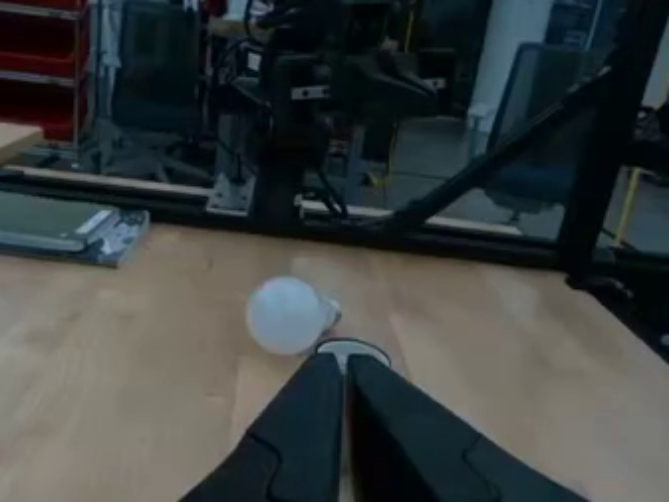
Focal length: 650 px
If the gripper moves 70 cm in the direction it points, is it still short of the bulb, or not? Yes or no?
no

